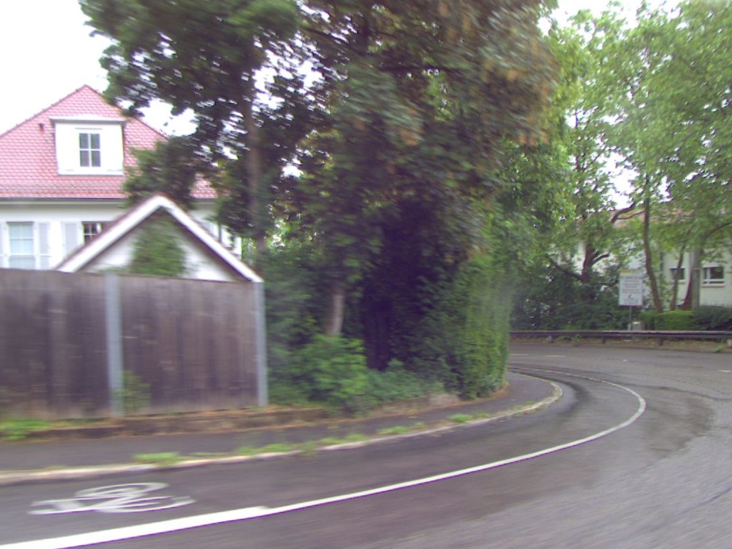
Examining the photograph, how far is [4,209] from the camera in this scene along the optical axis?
842 inches

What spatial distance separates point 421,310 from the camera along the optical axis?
46.4ft

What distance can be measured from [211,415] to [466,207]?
6568 mm

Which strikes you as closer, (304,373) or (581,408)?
(304,373)

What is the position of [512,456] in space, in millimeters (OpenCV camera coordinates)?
(1745, 2106, 8522)

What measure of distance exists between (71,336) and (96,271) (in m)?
1.80

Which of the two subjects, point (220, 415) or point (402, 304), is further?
point (402, 304)

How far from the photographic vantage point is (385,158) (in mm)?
10708

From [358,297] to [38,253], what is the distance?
1240 cm

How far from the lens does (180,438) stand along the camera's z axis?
326 inches

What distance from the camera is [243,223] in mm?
13470

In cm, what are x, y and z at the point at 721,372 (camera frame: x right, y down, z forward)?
(1079, 293, 2259)

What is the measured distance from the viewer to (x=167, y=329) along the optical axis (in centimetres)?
919

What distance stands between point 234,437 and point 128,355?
5.89 feet

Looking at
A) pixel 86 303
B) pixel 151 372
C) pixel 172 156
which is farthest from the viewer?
pixel 172 156

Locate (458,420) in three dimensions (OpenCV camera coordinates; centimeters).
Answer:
(145, 226, 1133)

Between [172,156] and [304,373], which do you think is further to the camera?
[172,156]

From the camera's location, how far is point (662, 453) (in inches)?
356

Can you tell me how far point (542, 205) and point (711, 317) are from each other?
21799mm

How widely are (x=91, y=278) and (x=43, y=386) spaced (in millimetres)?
1396

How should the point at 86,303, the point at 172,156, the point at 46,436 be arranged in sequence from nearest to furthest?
the point at 46,436 → the point at 86,303 → the point at 172,156

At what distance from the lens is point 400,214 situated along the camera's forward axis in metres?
13.9

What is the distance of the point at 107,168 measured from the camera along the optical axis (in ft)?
74.5
